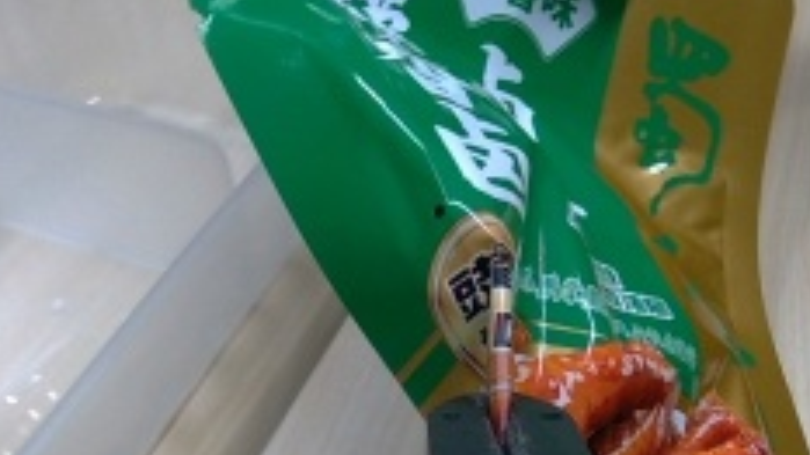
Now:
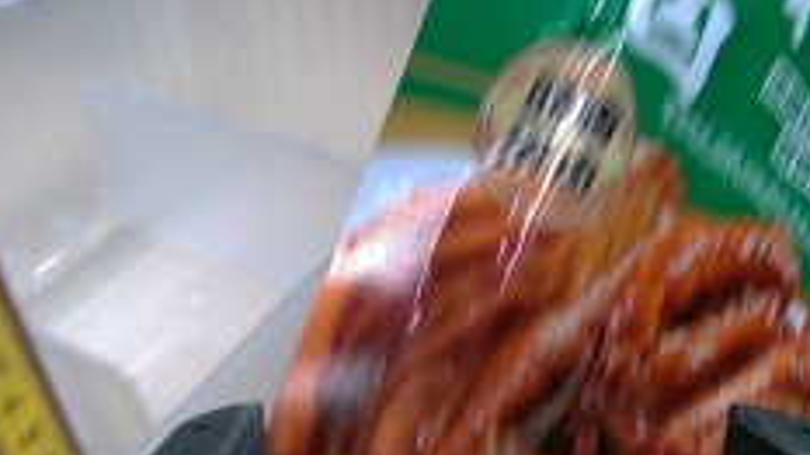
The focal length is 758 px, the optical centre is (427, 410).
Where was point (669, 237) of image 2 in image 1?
moved
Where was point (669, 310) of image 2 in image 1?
moved
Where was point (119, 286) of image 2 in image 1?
out of view
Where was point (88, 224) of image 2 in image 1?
out of view
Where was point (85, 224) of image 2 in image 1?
out of view
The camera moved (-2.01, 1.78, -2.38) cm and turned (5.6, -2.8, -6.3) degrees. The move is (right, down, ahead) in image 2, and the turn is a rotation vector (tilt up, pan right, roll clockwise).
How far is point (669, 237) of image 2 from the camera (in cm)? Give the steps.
Same point in image 1: it moved, so can't triangulate
Depth by eye ≈ 14.7 cm
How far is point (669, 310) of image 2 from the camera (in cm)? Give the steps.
Same point in image 1: it moved, so can't triangulate
Depth by eye ≈ 14.9 cm
